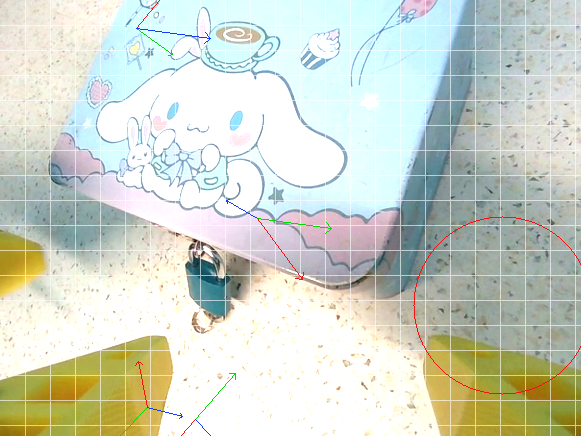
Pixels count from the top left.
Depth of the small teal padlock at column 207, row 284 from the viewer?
17.1 centimetres
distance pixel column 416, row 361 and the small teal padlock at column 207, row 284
10.1 centimetres
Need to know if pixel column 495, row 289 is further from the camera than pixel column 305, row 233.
Yes
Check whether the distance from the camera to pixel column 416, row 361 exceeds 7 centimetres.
Yes
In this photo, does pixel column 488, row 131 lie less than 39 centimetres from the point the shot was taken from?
Yes
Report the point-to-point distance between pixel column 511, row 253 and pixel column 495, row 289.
1.7 centimetres
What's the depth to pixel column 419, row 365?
15.3 centimetres
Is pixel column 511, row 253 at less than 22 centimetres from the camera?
Yes
